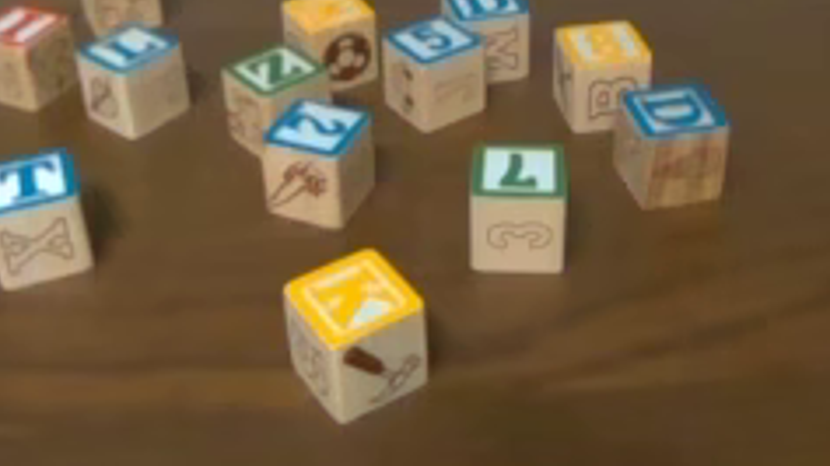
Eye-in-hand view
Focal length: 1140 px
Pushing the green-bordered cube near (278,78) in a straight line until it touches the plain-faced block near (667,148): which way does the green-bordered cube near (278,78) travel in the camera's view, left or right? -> right
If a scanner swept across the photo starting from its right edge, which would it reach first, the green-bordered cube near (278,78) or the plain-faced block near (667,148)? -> the plain-faced block
